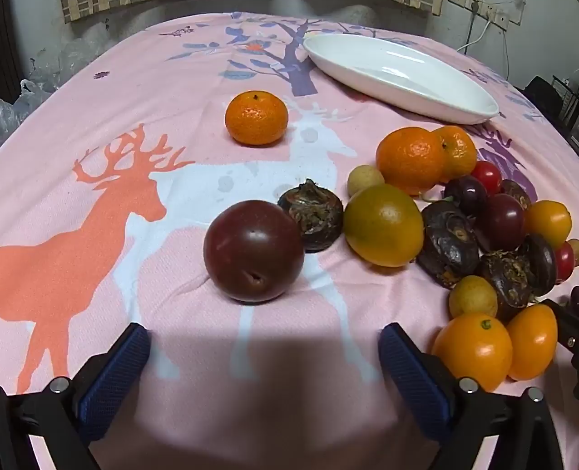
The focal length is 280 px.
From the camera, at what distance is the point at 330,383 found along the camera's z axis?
98 millimetres

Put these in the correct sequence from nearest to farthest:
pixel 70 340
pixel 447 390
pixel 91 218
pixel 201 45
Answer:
pixel 447 390
pixel 70 340
pixel 91 218
pixel 201 45

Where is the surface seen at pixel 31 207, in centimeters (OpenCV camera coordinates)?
(-18.3, -2.3, 13.5)

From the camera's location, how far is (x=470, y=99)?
11.50 inches

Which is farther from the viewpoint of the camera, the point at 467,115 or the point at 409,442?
the point at 467,115

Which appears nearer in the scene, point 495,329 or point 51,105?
point 495,329

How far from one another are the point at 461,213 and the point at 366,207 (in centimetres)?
6.5

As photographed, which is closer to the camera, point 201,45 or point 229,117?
point 229,117

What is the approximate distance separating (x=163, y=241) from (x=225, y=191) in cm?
4.6

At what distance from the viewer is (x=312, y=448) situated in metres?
0.08

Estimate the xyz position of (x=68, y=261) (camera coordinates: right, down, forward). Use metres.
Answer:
(-0.119, 0.013, 0.116)

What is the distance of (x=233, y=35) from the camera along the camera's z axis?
383mm

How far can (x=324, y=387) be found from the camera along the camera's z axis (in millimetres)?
97

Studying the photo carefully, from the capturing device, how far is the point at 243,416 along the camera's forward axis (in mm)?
87

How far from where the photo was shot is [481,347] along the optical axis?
0.08 m

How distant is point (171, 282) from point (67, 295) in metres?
0.06

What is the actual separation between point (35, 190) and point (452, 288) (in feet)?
0.93

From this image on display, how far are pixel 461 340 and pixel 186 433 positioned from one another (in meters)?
0.11

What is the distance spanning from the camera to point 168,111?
20.7cm

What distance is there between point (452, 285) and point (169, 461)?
0.492 ft

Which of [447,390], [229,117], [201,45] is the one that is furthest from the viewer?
[201,45]

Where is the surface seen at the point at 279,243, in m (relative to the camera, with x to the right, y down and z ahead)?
(-0.004, 0.003, 0.103)

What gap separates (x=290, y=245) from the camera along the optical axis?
10.6cm
